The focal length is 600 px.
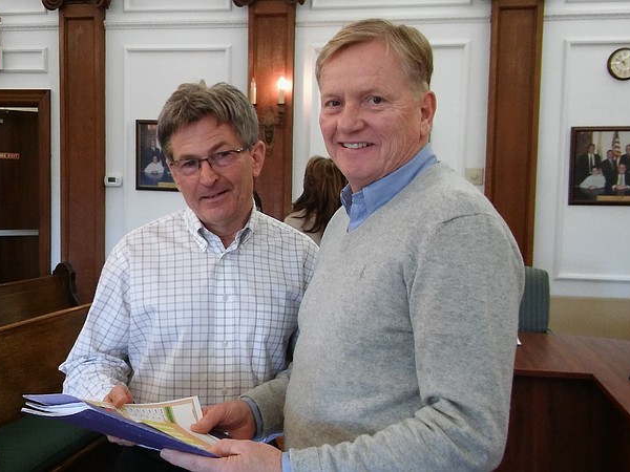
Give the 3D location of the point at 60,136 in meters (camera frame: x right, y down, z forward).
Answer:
(-2.23, -0.87, 5.11)

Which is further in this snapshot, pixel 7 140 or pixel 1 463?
pixel 7 140

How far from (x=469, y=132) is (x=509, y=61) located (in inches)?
23.6

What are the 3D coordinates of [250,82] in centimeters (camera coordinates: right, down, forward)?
(-53, -125, 485)

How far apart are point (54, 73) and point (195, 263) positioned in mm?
4420

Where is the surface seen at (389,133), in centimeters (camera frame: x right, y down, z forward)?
(13, -18, 106)

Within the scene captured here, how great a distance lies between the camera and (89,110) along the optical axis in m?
5.04

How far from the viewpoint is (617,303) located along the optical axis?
4780mm

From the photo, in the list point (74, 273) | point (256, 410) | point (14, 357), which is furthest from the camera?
point (74, 273)

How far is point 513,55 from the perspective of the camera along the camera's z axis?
470 cm

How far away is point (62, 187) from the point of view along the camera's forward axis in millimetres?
5095

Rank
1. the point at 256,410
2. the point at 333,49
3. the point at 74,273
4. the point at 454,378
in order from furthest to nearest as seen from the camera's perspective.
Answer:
the point at 74,273, the point at 256,410, the point at 333,49, the point at 454,378

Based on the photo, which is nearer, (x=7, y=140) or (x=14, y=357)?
(x=14, y=357)

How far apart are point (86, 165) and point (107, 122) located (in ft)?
1.37

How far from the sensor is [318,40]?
192 inches

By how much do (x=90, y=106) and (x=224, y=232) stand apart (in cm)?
408

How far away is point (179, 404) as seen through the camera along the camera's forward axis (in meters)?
1.20

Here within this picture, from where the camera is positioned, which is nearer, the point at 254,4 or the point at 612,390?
the point at 612,390

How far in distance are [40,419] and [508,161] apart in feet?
12.3

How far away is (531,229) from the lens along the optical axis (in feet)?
15.7

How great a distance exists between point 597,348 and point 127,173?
12.4 ft

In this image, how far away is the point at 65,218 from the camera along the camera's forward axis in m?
5.10

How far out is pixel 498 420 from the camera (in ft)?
2.94
